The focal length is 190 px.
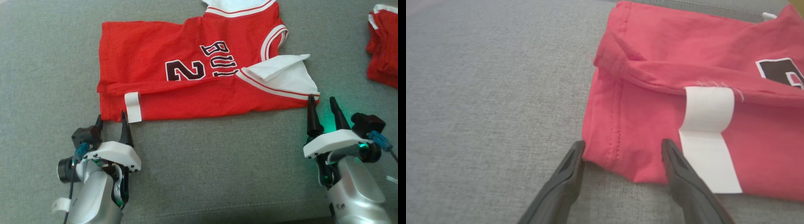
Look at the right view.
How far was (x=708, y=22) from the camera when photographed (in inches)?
8.20

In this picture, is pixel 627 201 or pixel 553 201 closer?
pixel 553 201

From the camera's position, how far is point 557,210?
67mm

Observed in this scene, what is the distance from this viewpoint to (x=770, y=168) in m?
0.092

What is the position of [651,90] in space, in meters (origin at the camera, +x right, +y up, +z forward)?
(0.029, 0.013, 0.121)

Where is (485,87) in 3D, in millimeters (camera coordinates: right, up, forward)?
(-84, 17, 143)

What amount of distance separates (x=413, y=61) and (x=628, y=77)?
18.0 centimetres

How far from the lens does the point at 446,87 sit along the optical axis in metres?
0.144

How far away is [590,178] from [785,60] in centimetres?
18.7

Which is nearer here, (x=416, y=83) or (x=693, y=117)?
(x=693, y=117)

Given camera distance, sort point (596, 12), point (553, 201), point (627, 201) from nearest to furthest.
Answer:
point (553, 201) < point (627, 201) < point (596, 12)

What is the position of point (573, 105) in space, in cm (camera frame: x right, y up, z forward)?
(-2.1, 0.4, 13.1)

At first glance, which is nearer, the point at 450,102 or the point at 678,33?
the point at 450,102

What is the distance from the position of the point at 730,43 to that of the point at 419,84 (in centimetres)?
25.0

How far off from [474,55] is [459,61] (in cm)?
1.2

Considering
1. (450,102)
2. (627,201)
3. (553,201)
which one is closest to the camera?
(553,201)

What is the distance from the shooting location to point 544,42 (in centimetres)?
18.5

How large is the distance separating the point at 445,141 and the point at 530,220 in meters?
0.086

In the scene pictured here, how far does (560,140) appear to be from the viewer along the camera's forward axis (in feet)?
0.371

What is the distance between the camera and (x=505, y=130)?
0.118m

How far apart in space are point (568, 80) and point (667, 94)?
7.2 cm

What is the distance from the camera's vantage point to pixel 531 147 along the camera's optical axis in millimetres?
110

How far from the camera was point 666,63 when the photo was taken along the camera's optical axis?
118 mm
